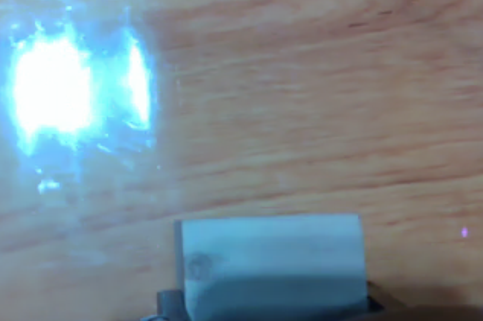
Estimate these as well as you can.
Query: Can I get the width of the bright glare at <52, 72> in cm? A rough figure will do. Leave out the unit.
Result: 3
